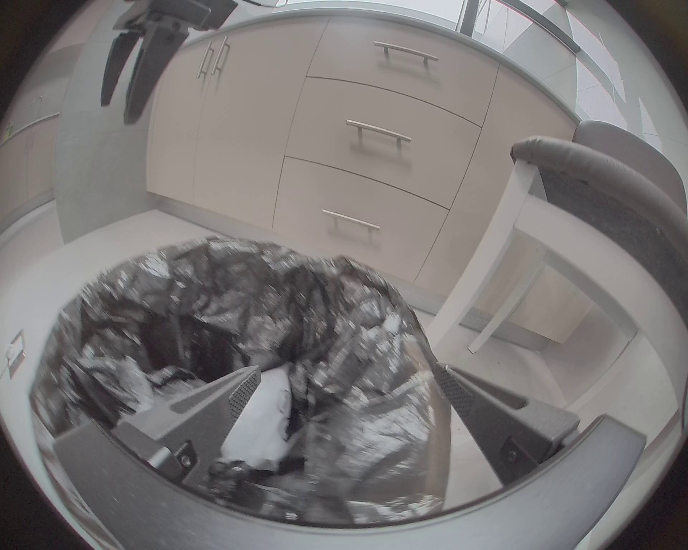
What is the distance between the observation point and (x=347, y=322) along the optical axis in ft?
0.441

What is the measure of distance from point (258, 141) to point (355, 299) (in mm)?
543

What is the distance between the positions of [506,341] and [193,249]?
95.8 cm

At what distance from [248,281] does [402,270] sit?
0.435m

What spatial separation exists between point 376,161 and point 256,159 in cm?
33.4

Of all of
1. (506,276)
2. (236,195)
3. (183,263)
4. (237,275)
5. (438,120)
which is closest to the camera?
(183,263)

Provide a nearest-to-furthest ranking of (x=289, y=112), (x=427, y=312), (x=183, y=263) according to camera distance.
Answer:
(x=183, y=263) < (x=289, y=112) < (x=427, y=312)

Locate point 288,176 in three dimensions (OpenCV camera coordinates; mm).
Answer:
(-149, -266, 454)

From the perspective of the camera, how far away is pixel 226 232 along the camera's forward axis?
64.4 centimetres

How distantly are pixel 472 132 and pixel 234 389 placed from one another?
0.567 meters

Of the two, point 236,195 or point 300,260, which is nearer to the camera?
point 300,260

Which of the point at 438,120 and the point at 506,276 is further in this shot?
the point at 506,276

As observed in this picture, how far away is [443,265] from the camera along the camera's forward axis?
1.559 ft

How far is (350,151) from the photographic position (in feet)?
1.305

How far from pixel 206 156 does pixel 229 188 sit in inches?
6.05

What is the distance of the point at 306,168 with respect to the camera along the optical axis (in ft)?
1.433

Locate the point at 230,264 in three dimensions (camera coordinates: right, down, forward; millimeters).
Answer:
(-99, -9, 145)

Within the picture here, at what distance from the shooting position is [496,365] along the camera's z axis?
18.14 inches

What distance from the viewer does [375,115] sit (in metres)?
0.345

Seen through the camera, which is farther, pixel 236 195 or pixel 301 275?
pixel 236 195

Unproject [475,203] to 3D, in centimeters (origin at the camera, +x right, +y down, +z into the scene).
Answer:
(32.7, -17.7, 38.5)

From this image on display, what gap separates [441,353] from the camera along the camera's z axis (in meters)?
0.460

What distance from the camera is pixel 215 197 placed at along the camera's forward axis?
52.6 centimetres
